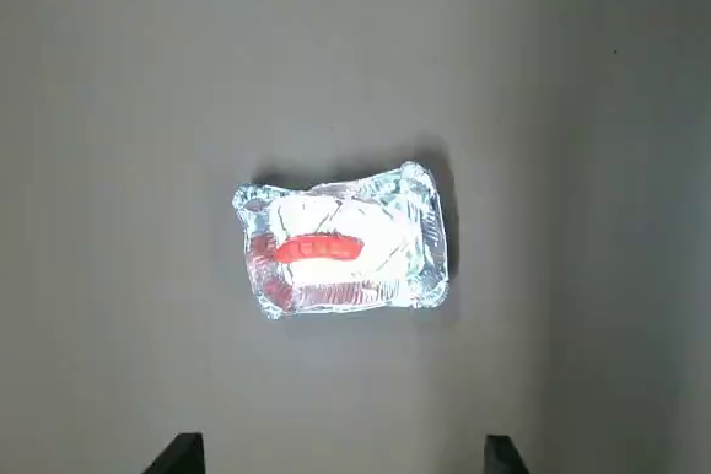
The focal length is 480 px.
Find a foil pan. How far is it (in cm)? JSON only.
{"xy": [426, 291], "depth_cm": 52.9}
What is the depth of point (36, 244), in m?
0.607
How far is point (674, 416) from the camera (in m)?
0.590
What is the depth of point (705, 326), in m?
0.552
